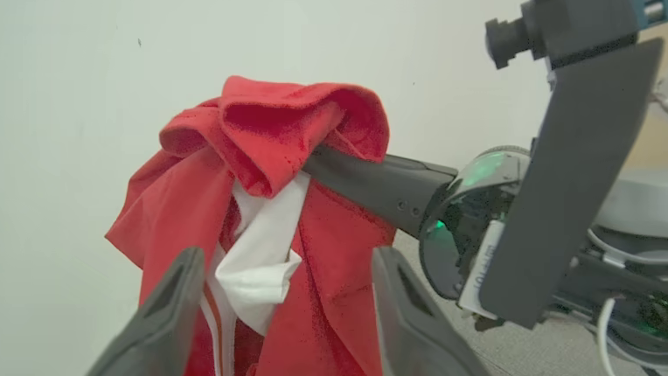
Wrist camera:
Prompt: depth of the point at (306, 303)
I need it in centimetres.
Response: Depth: 19.7 cm.

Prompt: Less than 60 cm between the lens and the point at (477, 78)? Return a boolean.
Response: False

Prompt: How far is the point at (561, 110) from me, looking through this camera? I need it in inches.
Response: I'd estimate 6.3 in.

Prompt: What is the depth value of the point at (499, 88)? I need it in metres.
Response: I'd estimate 1.171 m.

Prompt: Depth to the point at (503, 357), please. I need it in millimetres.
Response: Roughly 461 mm from the viewpoint.

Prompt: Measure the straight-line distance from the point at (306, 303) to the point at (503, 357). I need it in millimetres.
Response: I get 356 mm.

